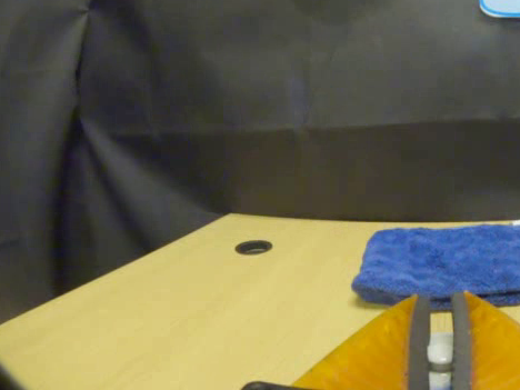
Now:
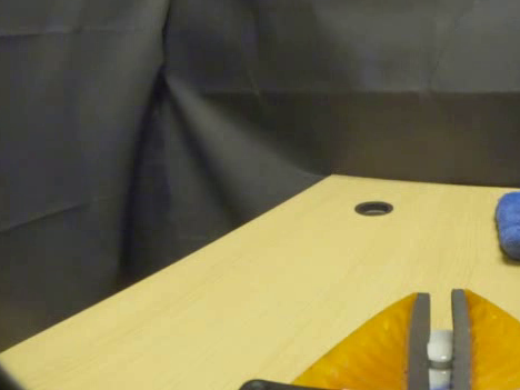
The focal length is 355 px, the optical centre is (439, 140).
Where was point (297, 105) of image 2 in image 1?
[189, 144]
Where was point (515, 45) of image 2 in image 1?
[389, 73]
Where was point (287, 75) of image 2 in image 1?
[178, 115]
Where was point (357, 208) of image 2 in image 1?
[238, 247]
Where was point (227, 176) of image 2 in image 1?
[138, 214]
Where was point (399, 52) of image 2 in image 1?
[276, 88]
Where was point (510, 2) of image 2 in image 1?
[384, 28]
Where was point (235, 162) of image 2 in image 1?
[143, 202]
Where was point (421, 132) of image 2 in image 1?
[303, 169]
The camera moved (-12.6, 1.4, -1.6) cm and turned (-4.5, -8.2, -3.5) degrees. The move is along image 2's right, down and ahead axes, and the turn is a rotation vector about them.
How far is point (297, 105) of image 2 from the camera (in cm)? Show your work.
In image 1: (189, 144)
Lens distortion: too large to triangulate
Estimated depth ≈ 66.1 cm
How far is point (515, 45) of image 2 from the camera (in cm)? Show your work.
In image 1: (389, 73)
Lens distortion: too large to triangulate
Estimated depth ≈ 60.1 cm
